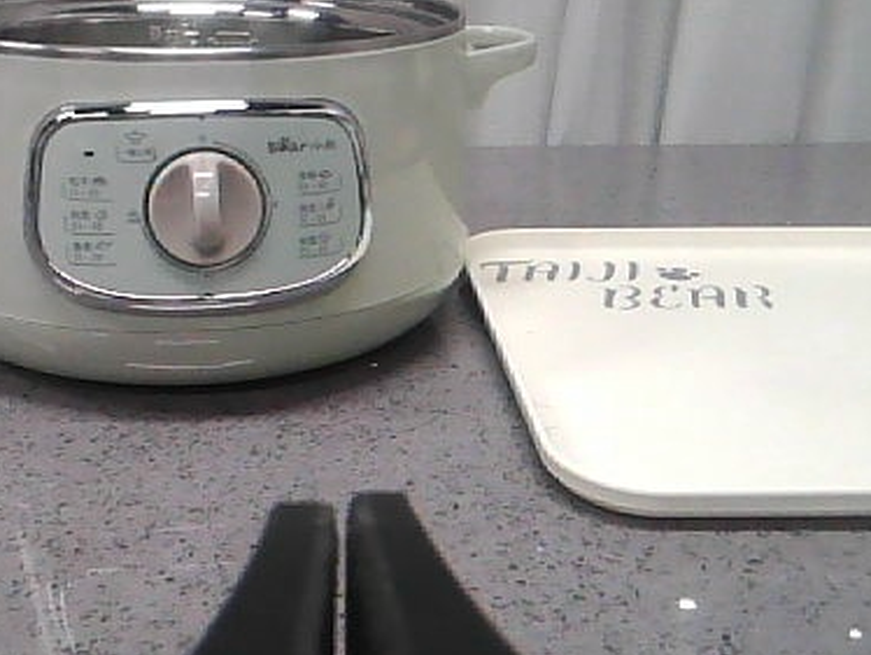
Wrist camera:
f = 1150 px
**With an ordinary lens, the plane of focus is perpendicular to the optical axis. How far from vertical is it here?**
approximately 22 degrees

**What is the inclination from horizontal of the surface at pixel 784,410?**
approximately 1 degree

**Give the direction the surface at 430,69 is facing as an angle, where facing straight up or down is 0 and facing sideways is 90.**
approximately 86 degrees

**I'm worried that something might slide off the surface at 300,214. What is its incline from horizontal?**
approximately 84 degrees

